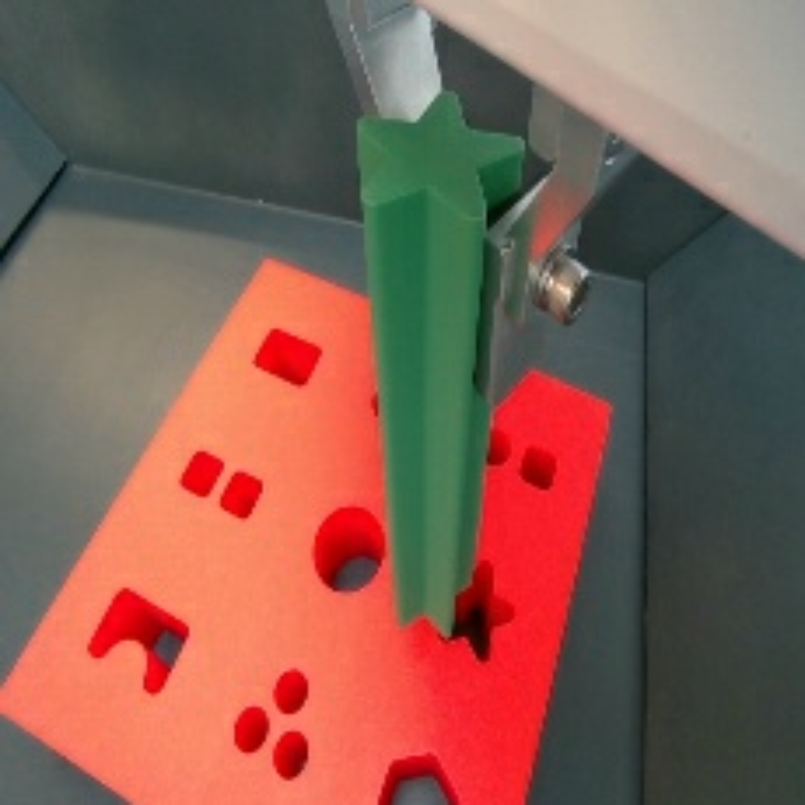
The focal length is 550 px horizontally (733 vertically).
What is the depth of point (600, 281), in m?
0.417
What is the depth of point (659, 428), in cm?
35.0
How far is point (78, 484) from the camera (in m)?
0.341
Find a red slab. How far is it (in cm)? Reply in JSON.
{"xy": [285, 722], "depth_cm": 23.9}
